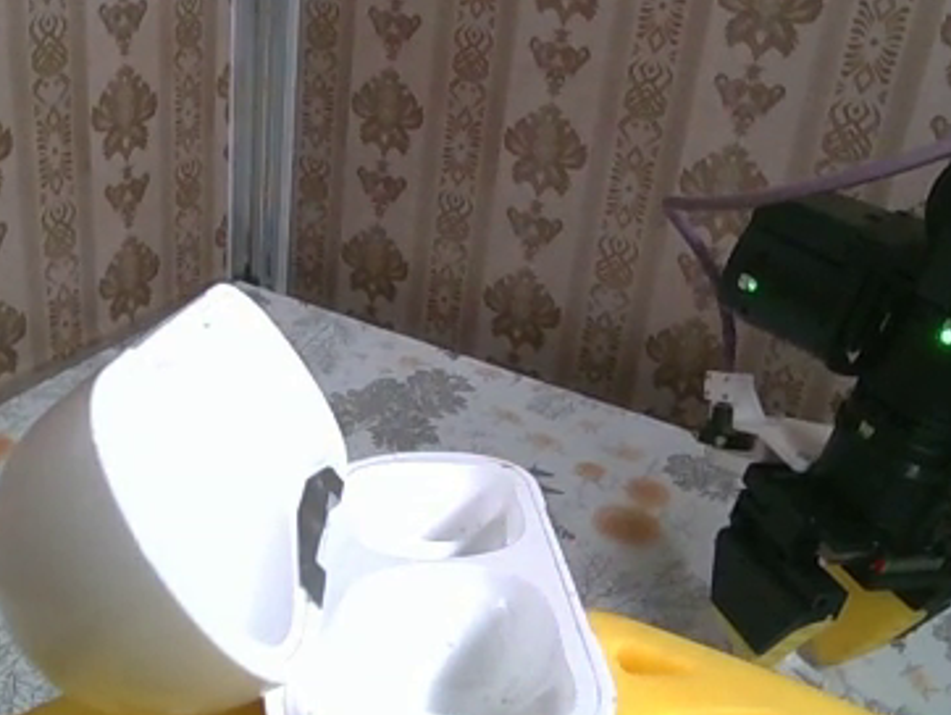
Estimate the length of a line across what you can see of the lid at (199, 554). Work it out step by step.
Real size ≈ 2.3 cm
Opposite edges: (76, 390), (286, 670)
Size in the image = √((286 - 76)² + (670 - 390)²) = 350 px
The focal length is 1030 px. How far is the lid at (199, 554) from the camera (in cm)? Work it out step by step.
Distance = focal length × real size / size in the image = 1030 × 2.3 / 350 = 6.8 cm
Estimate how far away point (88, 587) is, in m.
0.063
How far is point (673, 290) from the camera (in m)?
0.773
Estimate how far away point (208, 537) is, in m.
0.067
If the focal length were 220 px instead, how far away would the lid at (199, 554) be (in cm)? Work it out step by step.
Distance = focal length × real size / size in the image = 220 × 2.3 / 350 = 1.4 cm
